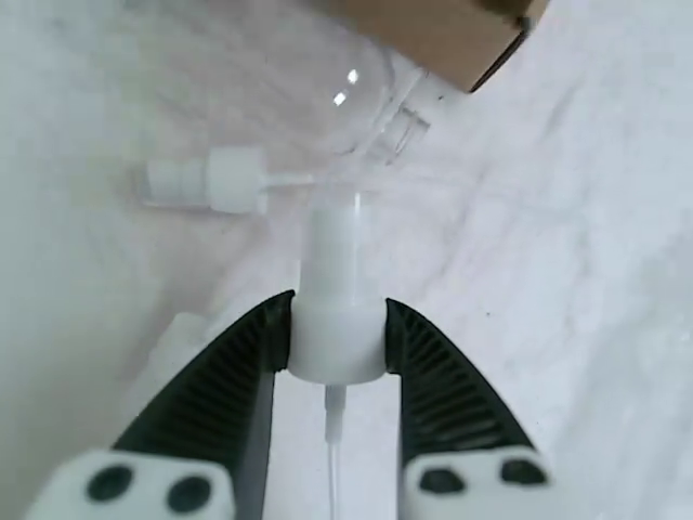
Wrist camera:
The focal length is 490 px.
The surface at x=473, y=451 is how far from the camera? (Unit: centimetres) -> 8.3 cm
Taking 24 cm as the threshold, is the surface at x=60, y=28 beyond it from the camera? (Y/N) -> N
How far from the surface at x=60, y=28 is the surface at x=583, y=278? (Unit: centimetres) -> 21.5 cm
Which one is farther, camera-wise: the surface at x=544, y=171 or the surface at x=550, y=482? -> The surface at x=544, y=171
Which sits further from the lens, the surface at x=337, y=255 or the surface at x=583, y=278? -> The surface at x=583, y=278
